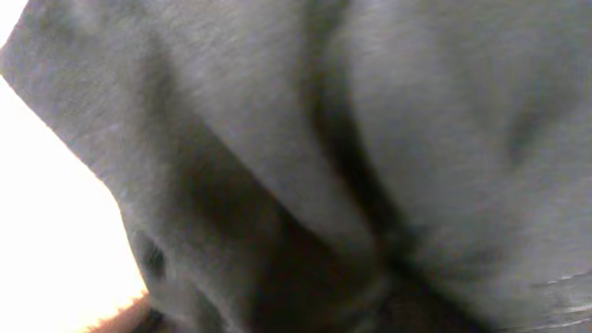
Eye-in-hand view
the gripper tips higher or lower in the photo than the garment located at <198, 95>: lower
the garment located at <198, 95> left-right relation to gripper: left
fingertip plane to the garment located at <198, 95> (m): 0.012
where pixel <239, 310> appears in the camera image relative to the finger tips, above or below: below
